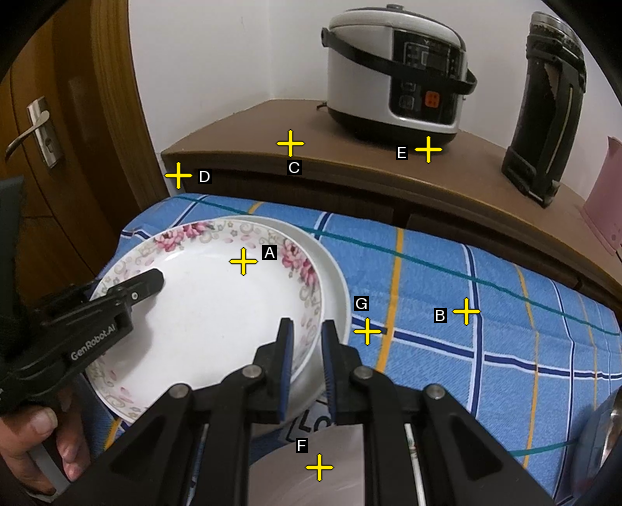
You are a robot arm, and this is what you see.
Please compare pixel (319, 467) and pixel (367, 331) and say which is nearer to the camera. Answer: pixel (319, 467)
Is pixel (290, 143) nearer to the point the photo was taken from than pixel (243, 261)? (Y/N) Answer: N
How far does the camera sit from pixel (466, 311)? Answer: 17 centimeters
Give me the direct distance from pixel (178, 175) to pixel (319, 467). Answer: 45 centimeters
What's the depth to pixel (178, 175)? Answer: 37 centimeters
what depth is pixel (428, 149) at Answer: 29 centimeters
